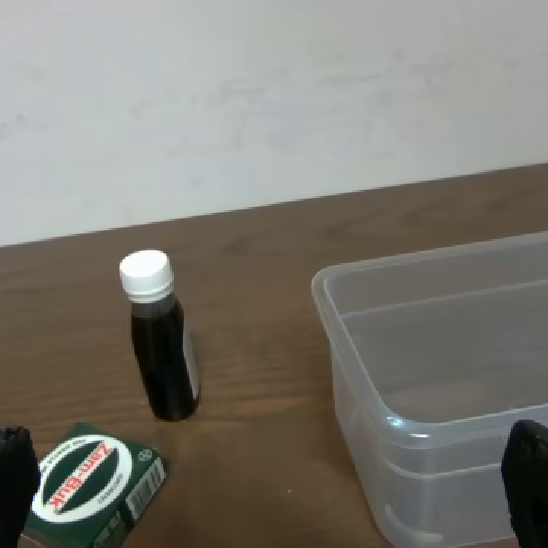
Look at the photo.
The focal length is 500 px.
Query: Estimate the width of the white cap at x=143, y=267: is it below 5.3 cm?
A) No
B) Yes
Result: B) Yes
Query: Direction in the image for moving the green Zam-Buk box at x=104, y=474 to the white cap at x=143, y=267? Pick up or down.
A) down
B) up
Result: B) up
